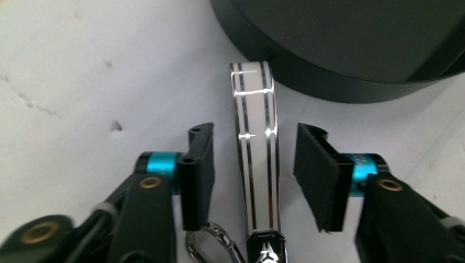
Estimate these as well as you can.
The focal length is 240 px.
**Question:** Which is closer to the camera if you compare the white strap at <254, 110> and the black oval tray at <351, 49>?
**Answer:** The white strap

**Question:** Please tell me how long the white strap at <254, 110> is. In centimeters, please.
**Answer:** 7 cm

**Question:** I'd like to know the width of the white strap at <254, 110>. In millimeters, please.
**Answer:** 15 mm

